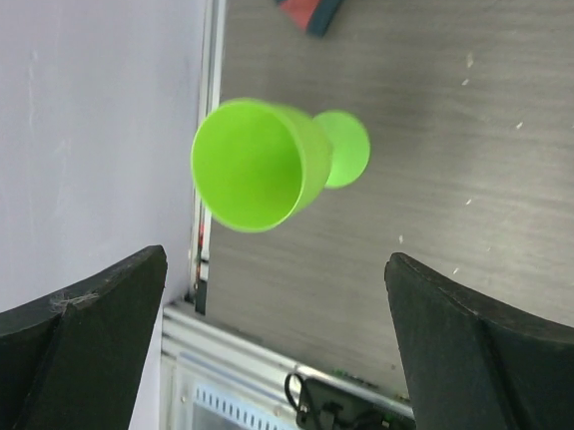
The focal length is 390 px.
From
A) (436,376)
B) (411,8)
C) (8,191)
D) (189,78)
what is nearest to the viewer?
(436,376)

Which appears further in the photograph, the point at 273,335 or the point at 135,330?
the point at 273,335

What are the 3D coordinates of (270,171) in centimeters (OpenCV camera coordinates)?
(-1.4, -3.6, 32.4)

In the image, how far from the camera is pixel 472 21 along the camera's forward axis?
31.7 cm

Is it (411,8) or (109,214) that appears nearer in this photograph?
(411,8)

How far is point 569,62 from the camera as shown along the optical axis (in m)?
0.30

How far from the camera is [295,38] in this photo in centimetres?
38.3

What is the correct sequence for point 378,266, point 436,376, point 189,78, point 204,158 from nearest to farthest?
point 436,376
point 204,158
point 378,266
point 189,78

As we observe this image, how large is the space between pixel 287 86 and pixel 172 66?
0.465 ft

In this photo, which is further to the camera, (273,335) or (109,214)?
(273,335)

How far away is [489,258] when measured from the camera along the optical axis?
0.35 meters

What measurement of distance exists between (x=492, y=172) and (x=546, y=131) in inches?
1.94

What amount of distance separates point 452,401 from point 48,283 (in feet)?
1.25

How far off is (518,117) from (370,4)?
160 millimetres

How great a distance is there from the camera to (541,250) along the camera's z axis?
1.085 ft

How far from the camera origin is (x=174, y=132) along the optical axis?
1.522 feet

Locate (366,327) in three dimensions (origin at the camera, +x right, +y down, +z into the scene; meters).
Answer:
(0.084, 0.119, 0.415)

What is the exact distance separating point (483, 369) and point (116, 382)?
91 millimetres

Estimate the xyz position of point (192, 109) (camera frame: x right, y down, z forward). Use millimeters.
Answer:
(-118, -131, 481)

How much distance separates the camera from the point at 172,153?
0.47 meters

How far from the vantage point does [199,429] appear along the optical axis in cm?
56.4

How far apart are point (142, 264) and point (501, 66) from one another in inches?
12.66

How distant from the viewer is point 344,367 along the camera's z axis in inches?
17.19
